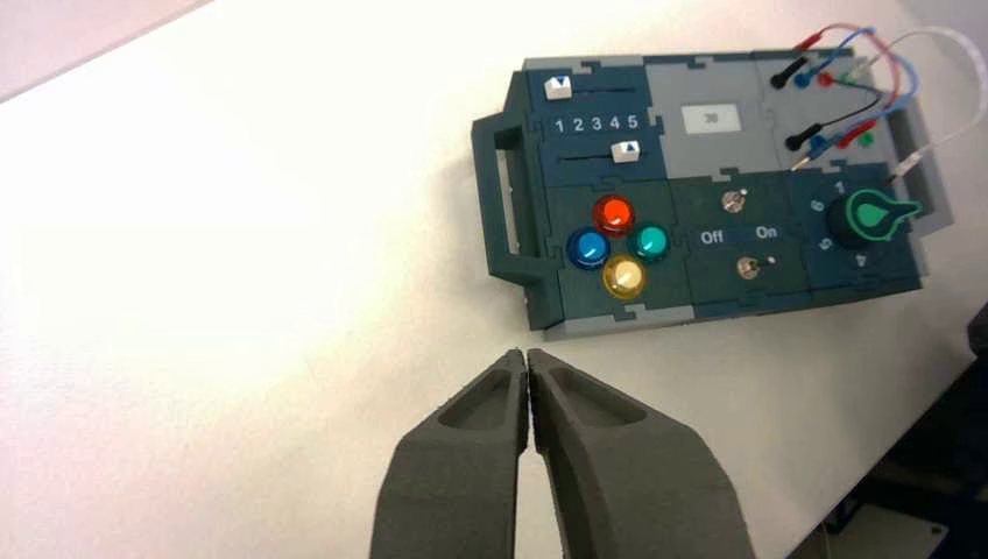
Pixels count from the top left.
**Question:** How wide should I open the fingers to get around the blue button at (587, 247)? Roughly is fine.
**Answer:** The blue button at (587, 247): about 0.03 m.

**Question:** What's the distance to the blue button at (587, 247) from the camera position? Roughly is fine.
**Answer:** The depth is 0.36 m.

